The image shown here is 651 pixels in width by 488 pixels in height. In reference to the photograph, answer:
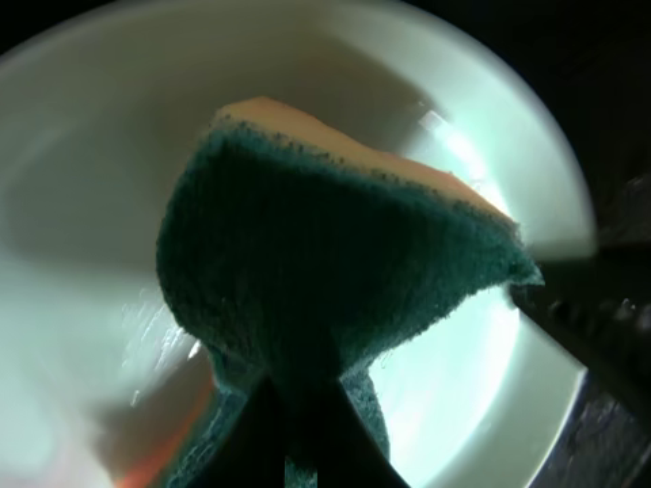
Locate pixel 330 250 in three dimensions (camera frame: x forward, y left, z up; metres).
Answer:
(0.073, -0.001, -0.001)

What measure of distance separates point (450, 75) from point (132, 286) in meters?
0.100

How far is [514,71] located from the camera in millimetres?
126

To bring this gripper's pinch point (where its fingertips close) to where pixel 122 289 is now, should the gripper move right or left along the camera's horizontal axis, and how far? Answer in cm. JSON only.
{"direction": "left", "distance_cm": 4.4}

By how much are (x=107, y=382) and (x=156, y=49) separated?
0.084m

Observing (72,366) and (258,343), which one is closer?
(258,343)

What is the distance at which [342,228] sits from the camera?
0.234 feet

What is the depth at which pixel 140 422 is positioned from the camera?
0.390ft

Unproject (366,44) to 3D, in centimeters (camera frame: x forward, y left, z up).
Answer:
(11.1, -1.0, 5.0)

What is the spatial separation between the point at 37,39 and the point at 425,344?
133 mm

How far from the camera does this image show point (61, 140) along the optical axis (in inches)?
3.70

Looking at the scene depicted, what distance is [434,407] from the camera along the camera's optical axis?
15.5cm

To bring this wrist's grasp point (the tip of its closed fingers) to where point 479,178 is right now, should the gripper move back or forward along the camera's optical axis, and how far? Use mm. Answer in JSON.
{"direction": "forward", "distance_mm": 37}

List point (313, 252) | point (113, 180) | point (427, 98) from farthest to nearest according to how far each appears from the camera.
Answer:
point (427, 98), point (113, 180), point (313, 252)

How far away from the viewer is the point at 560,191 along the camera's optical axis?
14.1 cm

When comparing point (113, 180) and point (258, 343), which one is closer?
point (258, 343)

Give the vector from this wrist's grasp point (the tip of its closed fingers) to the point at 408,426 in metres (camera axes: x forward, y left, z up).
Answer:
(0.059, -0.035, -0.029)

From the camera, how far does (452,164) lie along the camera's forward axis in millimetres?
129

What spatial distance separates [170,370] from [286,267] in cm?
6.4

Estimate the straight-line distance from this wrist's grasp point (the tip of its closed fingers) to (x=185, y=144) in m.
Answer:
0.064

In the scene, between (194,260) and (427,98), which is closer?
(194,260)

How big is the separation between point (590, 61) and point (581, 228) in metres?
0.051

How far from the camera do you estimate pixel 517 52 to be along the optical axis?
0.410ft

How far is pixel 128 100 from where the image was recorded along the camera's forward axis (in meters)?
0.096

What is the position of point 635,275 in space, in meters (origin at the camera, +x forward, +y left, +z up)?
(0.109, -0.074, -0.008)

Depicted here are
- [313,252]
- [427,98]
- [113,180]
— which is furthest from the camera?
[427,98]

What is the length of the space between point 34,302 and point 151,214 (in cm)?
3.6
